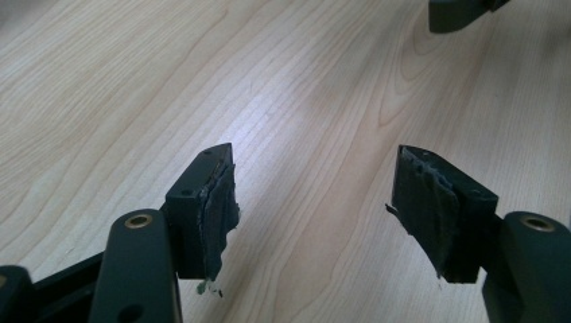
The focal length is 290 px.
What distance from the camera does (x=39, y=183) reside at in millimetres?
136

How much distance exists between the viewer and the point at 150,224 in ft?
0.227

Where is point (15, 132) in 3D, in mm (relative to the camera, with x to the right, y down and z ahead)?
(-134, -14, 144)

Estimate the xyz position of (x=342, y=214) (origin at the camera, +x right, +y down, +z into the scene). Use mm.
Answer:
(30, 28, 155)

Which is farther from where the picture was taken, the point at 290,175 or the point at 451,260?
the point at 290,175

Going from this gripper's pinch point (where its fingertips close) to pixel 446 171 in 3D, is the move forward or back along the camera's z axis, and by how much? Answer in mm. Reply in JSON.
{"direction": "back", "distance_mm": 32}

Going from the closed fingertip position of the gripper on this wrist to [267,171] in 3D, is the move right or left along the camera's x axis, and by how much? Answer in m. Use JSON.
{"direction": "left", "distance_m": 0.020}

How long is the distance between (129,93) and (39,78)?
47 millimetres

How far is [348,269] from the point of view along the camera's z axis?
0.144 metres

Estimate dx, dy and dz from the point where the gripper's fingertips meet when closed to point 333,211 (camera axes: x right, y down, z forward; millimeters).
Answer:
(15, 25, 43)

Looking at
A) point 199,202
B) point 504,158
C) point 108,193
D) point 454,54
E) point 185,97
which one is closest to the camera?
point 199,202

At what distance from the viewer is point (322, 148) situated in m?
0.169

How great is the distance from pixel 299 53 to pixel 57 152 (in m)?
0.150

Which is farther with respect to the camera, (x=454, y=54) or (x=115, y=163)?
(x=454, y=54)

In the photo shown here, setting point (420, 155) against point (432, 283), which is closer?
point (420, 155)

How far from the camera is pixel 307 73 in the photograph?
0.623ft

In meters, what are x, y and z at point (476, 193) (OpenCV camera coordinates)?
(0.046, 0.008, 0.070)

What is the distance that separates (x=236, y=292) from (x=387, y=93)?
0.151 meters

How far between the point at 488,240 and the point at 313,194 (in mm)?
93

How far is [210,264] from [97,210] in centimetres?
8.8

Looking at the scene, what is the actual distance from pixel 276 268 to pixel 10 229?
0.119 m

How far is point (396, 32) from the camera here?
220 mm

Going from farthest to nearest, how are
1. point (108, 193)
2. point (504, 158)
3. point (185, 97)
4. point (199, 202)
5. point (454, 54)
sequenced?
point (454, 54) > point (504, 158) > point (185, 97) > point (108, 193) > point (199, 202)

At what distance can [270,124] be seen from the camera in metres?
0.170

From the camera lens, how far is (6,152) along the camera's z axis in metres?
0.140

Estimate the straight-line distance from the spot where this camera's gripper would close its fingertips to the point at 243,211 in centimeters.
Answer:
5.2

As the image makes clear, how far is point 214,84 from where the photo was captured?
0.175 metres
